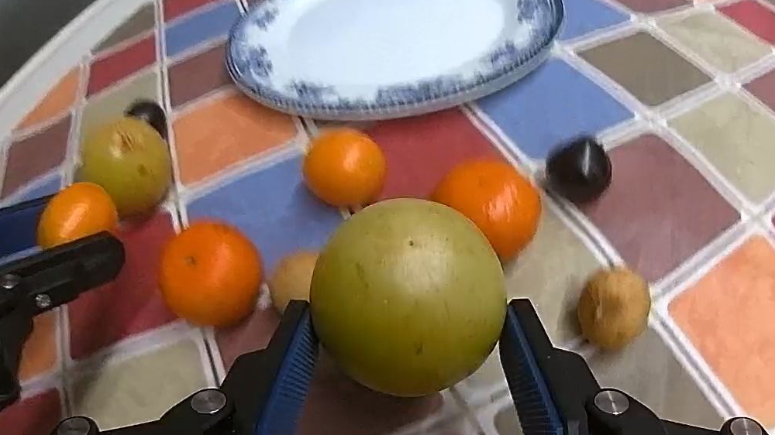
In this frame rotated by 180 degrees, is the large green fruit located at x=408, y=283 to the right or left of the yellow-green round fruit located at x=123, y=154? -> Left
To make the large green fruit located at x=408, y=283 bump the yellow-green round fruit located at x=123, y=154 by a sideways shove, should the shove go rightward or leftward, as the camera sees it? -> Leftward
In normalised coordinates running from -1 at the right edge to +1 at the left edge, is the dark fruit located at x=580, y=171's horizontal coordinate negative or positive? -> Negative
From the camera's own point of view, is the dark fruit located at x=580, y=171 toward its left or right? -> Right
